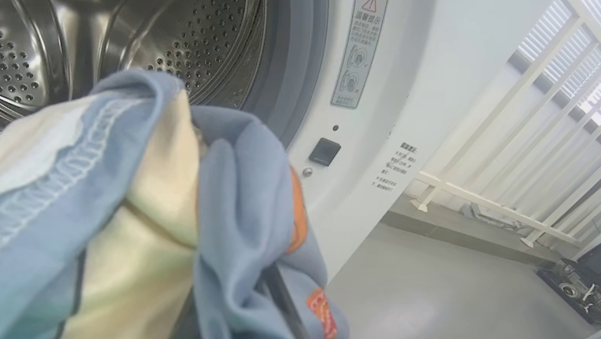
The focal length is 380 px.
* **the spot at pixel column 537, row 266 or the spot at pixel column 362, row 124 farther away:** spot at pixel column 537, row 266
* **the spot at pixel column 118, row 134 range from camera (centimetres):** 8.9
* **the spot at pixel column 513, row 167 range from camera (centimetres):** 188.9
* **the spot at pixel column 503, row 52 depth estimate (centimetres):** 32.8
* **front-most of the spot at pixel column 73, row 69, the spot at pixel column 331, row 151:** spot at pixel column 331, row 151
